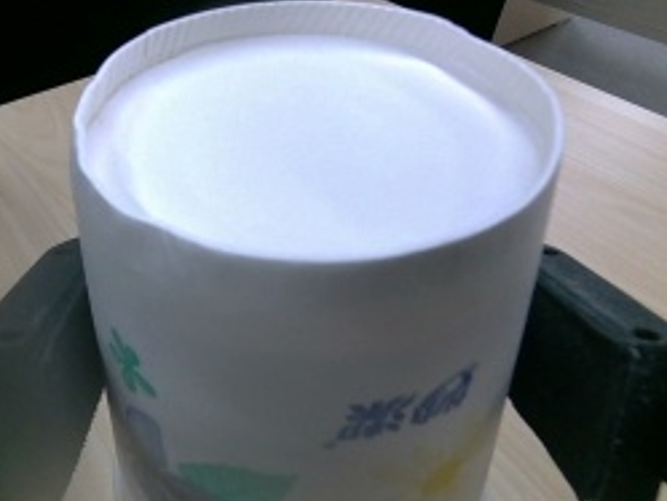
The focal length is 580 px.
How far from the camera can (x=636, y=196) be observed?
1.184ft

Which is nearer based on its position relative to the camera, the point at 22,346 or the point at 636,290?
the point at 22,346

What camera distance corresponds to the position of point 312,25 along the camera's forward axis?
0.086m

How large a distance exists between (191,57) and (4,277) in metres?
0.266

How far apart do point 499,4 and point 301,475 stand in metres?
1.510

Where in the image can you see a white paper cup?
(312, 247)

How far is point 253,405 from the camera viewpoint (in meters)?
0.060

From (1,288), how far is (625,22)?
164.0 centimetres

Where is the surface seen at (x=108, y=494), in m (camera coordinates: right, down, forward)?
(-0.086, 0.093, 0.214)

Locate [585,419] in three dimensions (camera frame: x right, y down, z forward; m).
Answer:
(0.031, 0.021, 0.079)

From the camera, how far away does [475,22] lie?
1.381 metres

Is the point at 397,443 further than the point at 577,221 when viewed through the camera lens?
No

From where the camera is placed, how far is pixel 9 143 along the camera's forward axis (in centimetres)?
38.1

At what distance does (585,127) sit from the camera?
1.362 ft

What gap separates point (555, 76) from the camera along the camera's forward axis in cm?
46.8

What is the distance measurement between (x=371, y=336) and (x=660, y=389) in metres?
0.038

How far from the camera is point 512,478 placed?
23.2cm

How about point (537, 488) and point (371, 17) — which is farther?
point (537, 488)
